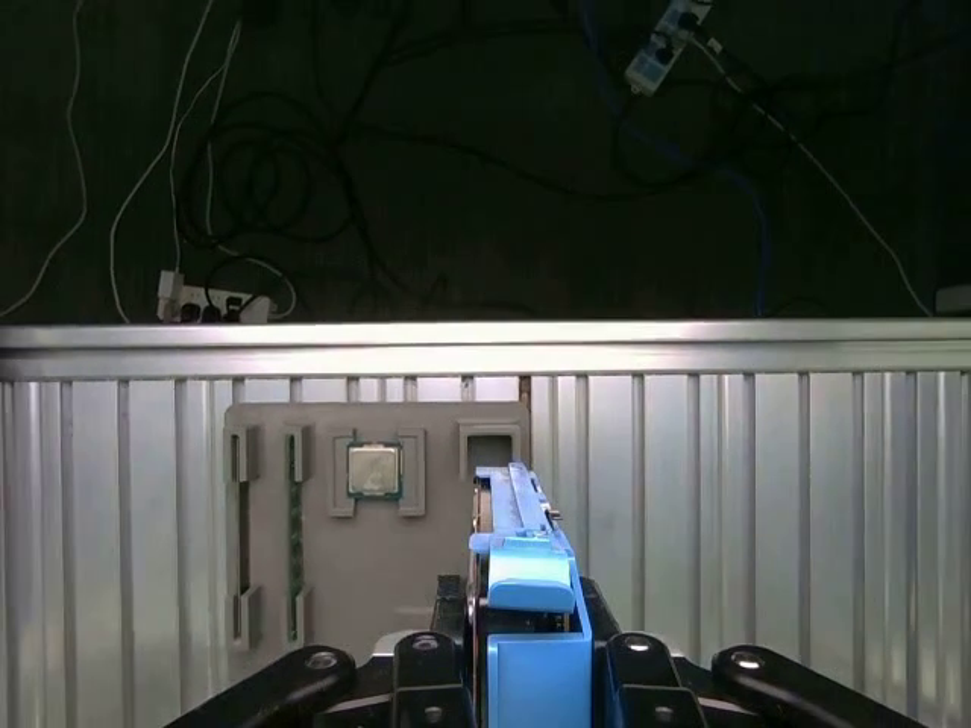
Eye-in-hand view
**Question:** Am I right that the processor chip is wider than 6 cm?
a) No
b) Yes
**Answer:** a)

**Question:** Please report the distance between the lens and the processor chip.
a) 40 cm
b) 57 cm
**Answer:** a)

